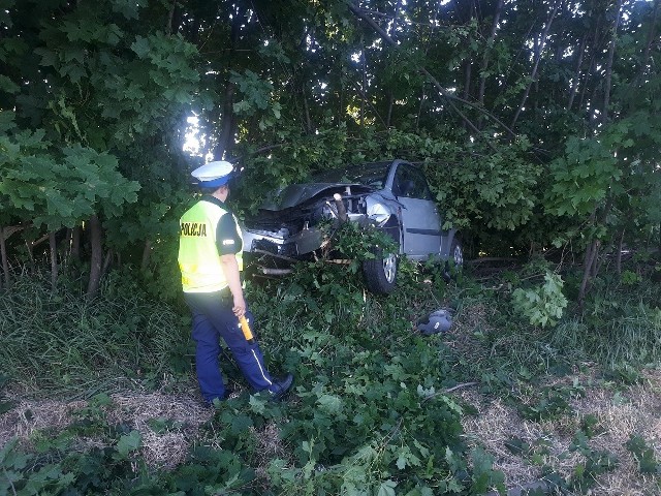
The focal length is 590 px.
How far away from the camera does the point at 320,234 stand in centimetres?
587

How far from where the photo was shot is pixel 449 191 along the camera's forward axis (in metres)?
8.06

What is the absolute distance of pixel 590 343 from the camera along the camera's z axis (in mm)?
5957

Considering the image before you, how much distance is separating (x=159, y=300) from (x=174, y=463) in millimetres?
2192

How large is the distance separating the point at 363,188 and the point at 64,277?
3.21 m

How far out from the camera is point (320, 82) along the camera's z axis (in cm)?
920

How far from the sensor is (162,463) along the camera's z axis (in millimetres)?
3811

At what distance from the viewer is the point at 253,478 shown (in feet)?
11.7

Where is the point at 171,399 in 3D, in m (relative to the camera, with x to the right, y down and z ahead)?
(-1.22, 1.16, 4.55)

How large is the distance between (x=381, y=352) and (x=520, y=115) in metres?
6.23

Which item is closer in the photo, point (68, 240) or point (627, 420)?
point (627, 420)

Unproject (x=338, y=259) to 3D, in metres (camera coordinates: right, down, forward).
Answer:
(0.08, 0.12, 6.04)

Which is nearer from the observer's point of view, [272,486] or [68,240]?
[272,486]

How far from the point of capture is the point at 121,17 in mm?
4750

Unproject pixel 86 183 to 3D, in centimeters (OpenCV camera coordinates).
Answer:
(-164, -43, 398)

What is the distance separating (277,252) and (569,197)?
116 inches

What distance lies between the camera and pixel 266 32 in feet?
20.7

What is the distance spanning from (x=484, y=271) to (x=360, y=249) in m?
3.72

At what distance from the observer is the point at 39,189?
12.6 ft

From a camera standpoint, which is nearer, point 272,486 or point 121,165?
point 272,486

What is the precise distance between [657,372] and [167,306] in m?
4.65

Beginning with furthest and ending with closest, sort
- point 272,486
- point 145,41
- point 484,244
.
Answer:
point 484,244, point 145,41, point 272,486

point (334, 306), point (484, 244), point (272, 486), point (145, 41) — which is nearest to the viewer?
point (272, 486)
